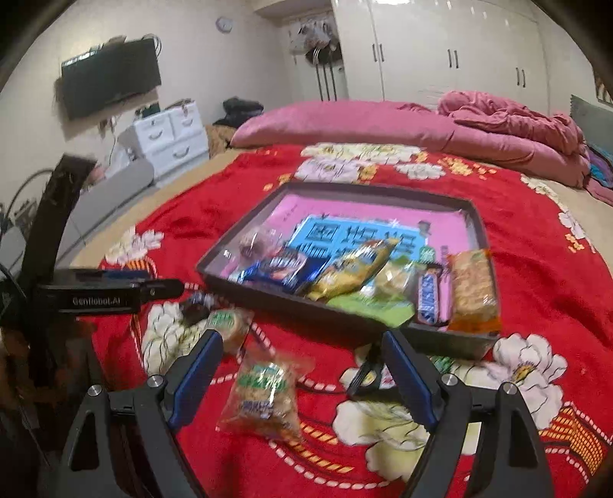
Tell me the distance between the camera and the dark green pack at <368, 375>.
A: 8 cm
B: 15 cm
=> B
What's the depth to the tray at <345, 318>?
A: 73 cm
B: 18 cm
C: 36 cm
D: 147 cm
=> B
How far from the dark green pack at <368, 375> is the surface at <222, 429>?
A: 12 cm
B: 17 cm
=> A
